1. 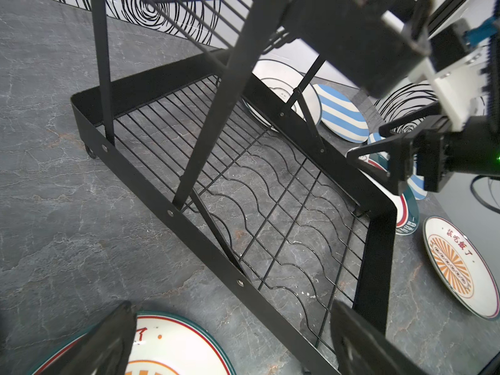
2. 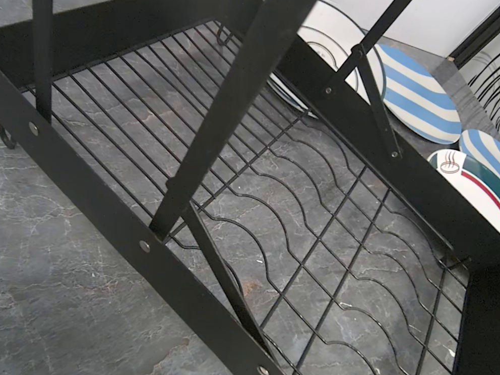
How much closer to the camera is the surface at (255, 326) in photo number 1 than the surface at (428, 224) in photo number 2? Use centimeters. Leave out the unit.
15
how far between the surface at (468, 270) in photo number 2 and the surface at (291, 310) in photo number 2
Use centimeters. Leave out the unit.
24
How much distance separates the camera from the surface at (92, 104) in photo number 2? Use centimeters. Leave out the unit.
29
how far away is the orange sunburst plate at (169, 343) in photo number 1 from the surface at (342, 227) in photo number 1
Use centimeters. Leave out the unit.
32
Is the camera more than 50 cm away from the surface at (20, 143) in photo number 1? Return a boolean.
False
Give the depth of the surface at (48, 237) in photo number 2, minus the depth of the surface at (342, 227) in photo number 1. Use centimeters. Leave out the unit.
-17
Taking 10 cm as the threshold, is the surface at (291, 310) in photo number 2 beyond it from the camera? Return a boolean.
True
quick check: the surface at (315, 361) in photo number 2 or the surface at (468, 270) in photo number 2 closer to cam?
surface at (315, 361) in photo number 2
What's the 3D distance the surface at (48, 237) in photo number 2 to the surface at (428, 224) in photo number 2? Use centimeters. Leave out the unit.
38
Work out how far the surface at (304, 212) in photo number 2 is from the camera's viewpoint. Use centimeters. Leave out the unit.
33
